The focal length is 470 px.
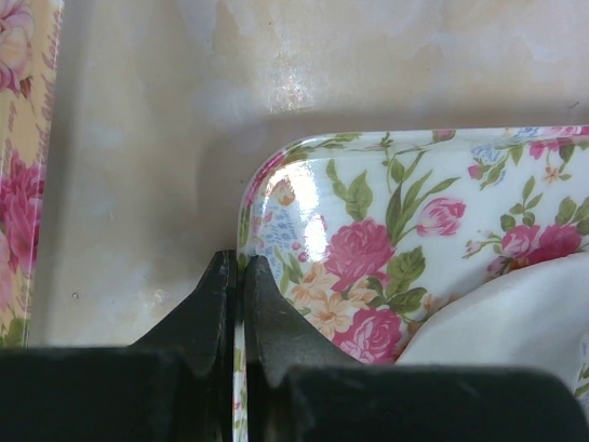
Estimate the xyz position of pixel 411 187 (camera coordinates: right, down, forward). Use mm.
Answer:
(39, -11, 163)

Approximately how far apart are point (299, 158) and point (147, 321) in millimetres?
72

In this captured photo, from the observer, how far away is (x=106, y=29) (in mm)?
112

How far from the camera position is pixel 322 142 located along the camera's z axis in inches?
5.63

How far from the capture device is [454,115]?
16.4 centimetres

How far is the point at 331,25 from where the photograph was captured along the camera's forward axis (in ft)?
0.44

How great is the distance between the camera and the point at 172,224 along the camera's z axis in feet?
0.46

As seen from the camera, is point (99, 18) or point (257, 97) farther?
point (257, 97)

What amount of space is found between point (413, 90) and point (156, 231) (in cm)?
9.3

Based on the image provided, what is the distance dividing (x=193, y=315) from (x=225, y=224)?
57 millimetres

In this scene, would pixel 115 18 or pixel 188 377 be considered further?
pixel 115 18

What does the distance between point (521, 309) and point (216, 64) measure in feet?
0.50

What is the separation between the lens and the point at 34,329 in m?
0.14

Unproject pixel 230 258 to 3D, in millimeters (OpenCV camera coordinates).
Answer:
(-19, 11, 136)

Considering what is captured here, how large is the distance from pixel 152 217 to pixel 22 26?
61 millimetres

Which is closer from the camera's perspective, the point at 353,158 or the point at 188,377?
the point at 188,377

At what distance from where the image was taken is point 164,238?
0.460 feet

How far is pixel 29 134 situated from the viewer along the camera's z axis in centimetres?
10.3

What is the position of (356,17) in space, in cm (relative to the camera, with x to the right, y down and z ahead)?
(1.8, -5.9, 13.7)

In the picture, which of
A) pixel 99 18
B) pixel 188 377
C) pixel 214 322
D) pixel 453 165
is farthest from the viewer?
pixel 453 165

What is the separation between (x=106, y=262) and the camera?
0.445 ft

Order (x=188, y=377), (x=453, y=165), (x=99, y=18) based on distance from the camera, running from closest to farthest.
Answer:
(x=188, y=377) → (x=99, y=18) → (x=453, y=165)

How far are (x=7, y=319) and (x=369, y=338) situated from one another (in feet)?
0.41
